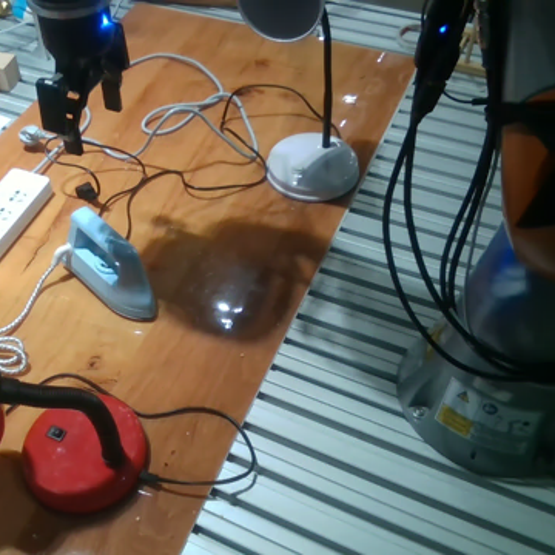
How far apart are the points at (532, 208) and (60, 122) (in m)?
0.465
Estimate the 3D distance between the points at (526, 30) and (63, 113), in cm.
44.8
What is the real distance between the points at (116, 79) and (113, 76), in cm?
1.8
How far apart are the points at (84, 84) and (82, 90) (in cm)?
0.7
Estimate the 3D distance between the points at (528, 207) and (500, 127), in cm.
6.2
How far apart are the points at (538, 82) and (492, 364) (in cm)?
30.0
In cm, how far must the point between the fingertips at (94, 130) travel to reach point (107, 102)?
4.5
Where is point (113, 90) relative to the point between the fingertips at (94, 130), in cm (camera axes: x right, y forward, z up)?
2.2, 0.1, 4.8
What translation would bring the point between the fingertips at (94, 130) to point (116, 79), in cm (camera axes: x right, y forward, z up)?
2.7, -1.5, 5.6
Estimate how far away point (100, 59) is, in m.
0.771
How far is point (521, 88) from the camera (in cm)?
49.2
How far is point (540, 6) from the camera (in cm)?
46.5
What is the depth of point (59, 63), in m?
0.738
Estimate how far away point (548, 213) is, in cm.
49.9
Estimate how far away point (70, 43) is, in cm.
71.6
